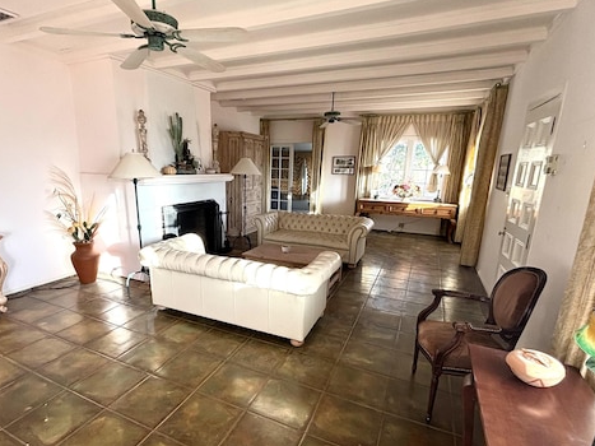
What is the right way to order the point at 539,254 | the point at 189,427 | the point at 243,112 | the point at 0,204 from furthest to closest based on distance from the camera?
the point at 243,112 > the point at 0,204 > the point at 539,254 > the point at 189,427

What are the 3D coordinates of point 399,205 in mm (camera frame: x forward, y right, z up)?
(7315, 2160, 333)

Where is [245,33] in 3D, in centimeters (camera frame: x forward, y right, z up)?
(217, -35, 121)

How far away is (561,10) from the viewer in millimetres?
2780

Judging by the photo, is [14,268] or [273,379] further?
[14,268]

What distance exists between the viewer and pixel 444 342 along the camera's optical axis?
216 cm

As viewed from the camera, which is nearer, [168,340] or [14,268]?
[168,340]

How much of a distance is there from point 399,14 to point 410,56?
2.27ft

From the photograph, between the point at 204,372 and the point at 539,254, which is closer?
the point at 204,372

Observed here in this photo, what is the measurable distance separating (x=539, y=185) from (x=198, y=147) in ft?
14.4

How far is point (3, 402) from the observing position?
6.18ft

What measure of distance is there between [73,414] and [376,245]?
5761 millimetres

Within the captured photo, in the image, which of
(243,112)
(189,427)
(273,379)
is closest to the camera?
(189,427)

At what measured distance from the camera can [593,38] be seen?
7.94 feet

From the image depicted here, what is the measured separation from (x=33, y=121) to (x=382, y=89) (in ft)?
16.0

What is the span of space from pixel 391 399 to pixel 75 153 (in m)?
4.60

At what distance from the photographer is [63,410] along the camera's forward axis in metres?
1.86

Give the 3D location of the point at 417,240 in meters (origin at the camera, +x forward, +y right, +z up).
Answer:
(7.27, 2.54, -0.41)

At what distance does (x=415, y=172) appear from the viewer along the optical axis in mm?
7790

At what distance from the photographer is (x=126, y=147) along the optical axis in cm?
391

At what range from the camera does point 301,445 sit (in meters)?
1.78

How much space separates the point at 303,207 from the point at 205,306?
20.6 ft

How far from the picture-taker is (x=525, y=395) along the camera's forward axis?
4.24 ft
